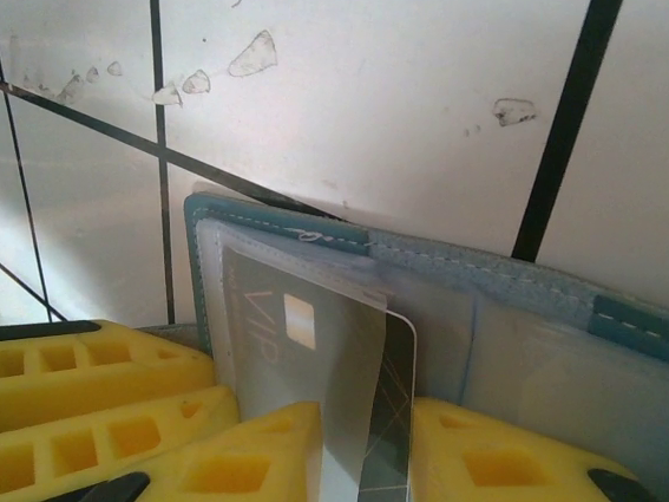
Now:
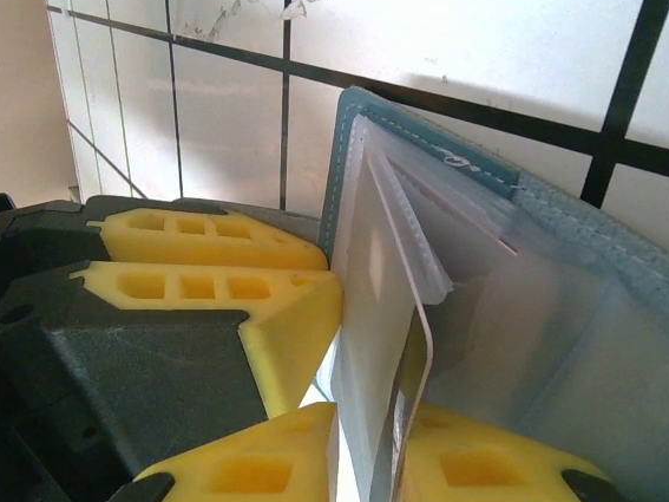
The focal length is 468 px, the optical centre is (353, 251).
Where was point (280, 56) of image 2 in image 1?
[154, 140]
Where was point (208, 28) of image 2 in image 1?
[56, 89]
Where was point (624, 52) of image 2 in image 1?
[521, 219]
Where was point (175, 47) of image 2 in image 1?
[12, 99]
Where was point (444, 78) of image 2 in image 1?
[344, 203]
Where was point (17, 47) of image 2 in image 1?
out of view
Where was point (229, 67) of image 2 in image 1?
[89, 137]
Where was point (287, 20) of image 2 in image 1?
[159, 105]
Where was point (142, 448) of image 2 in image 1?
out of view
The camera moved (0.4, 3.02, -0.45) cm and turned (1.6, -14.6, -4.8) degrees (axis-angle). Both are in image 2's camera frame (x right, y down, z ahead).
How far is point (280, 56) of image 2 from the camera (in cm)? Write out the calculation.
Match in image 1: (154, 140)
Lens distortion: small
Without the rotation = (154, 140) rotated by (-1.6, 14.6, 4.8) degrees = (293, 150)
Disparity in y = 150 − 56 = 94 px
Pixels from centre = 150 − 251 = -101 px
Depth = (focal length × move down − pixels from centre × move ahead) / disparity = (468 × 3.02 − (-101) × (-0.45)) / 94 = (1413.36 − 45.45) / 94 = 1367.91 / 94 = 14.6 cm
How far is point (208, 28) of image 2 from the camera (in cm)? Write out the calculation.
Match in image 1: (56, 89)
Lens distortion: small
Without the rotation = (56, 89) rotated by (-1.6, 14.6, 4.8) degrees = (216, 104)
Disparity in y = 104 − 28 = 76 px
Pixels from centre = 104 − 251 = -147 px
Depth = (focal length × move down − pixels from centre × move ahead) / disparity = (468 × 3.02 − (-147) × (-0.45)) / 76 = (1413.36 − 66.15) / 76 = 1347.21 / 76 = 17.7 cm
